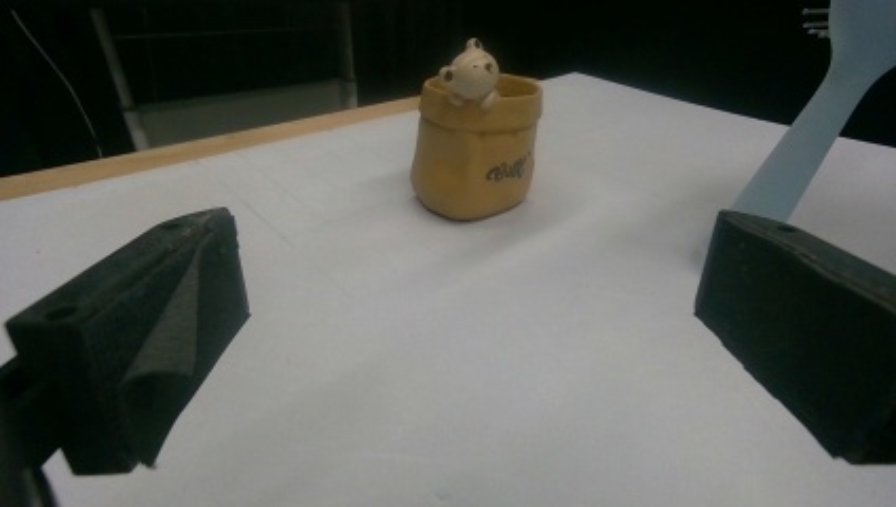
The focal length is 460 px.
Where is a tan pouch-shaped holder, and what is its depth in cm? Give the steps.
Pixel: (474, 155)
Opposite edges: (417, 139), (532, 153)
Size in pixels = sqrt((532 - 417)^2 + (153 - 139)^2) = 116 px
True size ≈ 7.4 cm
Depth = focal length * true size / size in pixels = 460 * 7.4 / 116 = 29.3 cm
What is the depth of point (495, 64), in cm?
24.8
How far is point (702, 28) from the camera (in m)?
0.69
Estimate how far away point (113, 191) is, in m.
0.31
